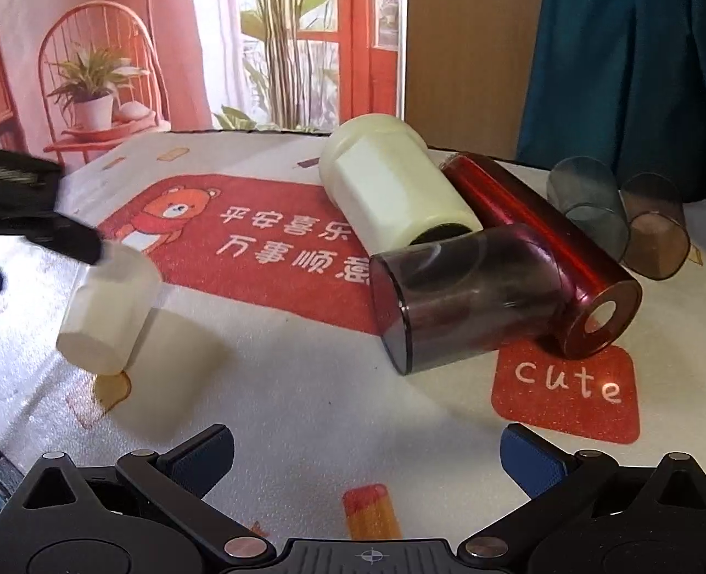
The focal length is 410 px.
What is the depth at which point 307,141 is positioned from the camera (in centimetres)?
51.0

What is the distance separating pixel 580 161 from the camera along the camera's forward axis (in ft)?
1.022

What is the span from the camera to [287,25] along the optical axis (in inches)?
24.22

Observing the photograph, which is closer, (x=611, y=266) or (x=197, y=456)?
(x=197, y=456)

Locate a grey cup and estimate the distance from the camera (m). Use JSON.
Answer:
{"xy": [587, 205], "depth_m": 0.261}

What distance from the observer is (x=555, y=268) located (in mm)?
204

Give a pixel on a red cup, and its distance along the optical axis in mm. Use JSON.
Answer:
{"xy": [582, 259], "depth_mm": 203}

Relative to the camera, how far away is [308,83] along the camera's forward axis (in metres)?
0.682

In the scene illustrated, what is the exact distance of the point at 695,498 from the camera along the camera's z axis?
0.054m

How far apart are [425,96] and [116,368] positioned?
1.995ft

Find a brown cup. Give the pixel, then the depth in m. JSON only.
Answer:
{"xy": [655, 233], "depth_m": 0.258}

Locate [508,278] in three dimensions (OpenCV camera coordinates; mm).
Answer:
(79, -6, 198)

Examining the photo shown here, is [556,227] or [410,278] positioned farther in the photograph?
[556,227]

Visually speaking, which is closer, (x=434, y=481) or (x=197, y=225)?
(x=434, y=481)

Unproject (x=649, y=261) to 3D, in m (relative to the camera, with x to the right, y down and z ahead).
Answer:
(0.242, -0.028, 0.273)

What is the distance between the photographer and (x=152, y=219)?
1.226 ft

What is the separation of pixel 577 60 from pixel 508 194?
9.35 inches

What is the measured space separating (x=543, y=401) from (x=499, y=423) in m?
0.032

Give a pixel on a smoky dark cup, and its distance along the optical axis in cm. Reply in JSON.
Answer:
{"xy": [463, 299], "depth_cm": 19.0}

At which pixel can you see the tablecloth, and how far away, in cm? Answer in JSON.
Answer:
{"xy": [303, 386], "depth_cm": 21.6}

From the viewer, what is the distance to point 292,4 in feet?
1.923

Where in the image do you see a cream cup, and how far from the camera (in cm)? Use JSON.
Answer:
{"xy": [397, 189], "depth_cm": 24.7}

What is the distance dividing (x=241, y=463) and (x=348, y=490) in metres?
0.054
